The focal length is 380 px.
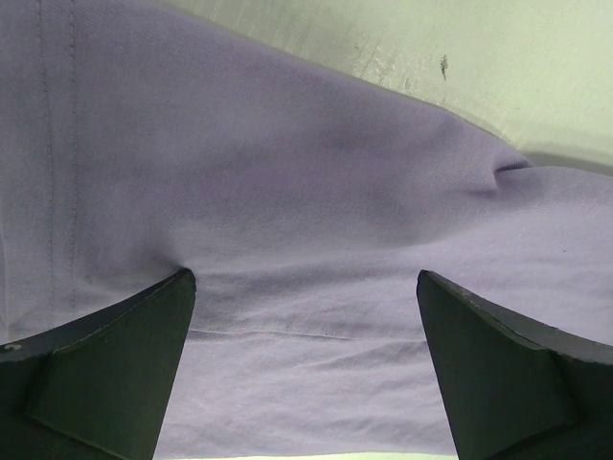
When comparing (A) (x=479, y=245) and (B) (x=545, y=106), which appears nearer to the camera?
(B) (x=545, y=106)

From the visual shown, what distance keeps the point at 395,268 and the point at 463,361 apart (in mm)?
67

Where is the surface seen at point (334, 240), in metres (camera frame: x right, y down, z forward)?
(0.010, 0.002, 0.149)

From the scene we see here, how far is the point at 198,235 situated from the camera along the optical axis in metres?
0.135

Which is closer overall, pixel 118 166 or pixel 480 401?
pixel 480 401

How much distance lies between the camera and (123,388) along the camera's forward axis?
9.2 centimetres

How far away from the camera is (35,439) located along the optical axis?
6.7cm

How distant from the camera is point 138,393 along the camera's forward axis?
10.1 centimetres

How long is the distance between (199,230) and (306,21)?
0.249 ft

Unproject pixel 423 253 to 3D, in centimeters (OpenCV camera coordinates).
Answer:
(5.1, 0.8, 16.7)

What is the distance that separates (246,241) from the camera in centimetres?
14.0

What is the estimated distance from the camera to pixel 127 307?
0.103 meters

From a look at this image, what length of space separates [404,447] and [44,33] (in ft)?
1.011

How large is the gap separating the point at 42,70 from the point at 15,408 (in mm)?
88

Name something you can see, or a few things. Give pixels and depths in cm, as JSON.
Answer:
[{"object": "cloth", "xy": [306, 193], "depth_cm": 13.5}]

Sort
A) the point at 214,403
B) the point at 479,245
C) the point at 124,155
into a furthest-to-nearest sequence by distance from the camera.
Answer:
the point at 214,403 > the point at 479,245 > the point at 124,155

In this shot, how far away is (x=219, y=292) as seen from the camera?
0.155m

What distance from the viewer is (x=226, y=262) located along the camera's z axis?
147 mm
